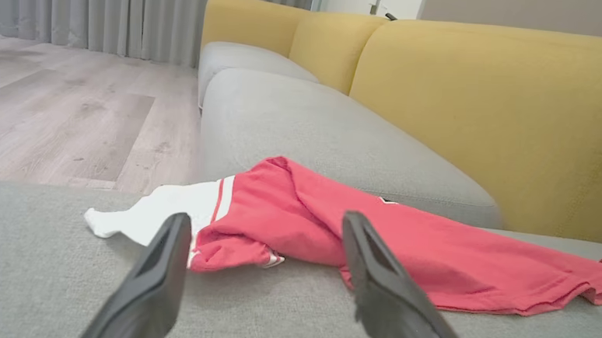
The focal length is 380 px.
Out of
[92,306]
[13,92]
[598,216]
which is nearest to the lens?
[92,306]

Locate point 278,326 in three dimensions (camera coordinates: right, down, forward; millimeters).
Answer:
(-15, 105, 246)

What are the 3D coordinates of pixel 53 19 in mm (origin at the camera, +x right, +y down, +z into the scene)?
(-2030, -1236, 2989)

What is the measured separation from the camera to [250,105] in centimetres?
97.0

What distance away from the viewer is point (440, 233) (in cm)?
39.2

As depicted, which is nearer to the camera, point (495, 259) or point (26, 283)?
point (26, 283)

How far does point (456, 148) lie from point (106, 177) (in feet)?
3.354

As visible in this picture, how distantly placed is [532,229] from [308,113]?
545 millimetres

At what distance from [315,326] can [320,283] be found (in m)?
0.048

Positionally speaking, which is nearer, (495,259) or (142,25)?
(495,259)

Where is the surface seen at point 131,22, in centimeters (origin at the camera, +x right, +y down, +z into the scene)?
(-143.9, -124.4, 317.1)

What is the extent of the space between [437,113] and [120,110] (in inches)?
57.40

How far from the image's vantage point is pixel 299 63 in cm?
241.4

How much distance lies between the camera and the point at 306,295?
282 mm

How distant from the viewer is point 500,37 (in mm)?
989

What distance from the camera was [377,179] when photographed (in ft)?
2.273

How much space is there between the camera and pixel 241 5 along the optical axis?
272.2 centimetres

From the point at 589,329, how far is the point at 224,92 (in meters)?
0.999

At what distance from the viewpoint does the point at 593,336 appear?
324 millimetres

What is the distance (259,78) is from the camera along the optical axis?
1378 mm

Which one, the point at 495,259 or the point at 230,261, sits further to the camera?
the point at 495,259

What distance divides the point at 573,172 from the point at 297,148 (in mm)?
502

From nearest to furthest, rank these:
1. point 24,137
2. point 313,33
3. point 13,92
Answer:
1. point 24,137
2. point 13,92
3. point 313,33
